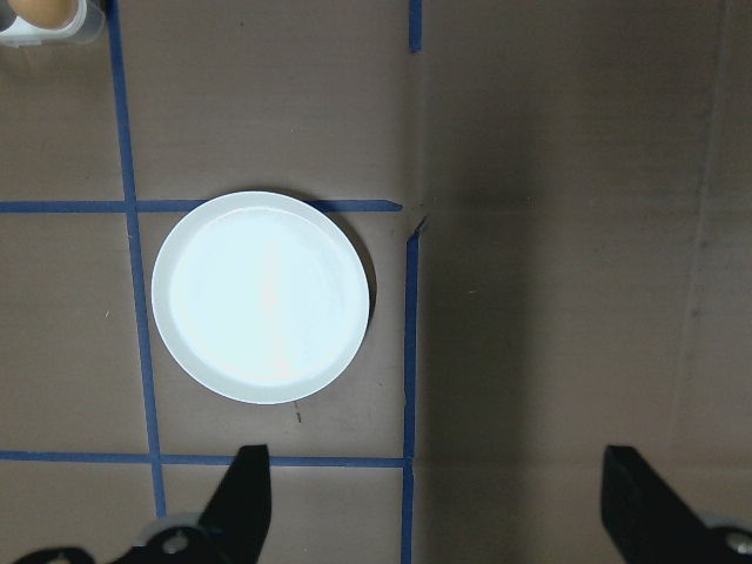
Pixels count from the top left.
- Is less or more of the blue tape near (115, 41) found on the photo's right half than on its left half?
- less
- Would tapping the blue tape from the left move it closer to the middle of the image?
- yes
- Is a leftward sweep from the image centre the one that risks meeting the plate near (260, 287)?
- yes
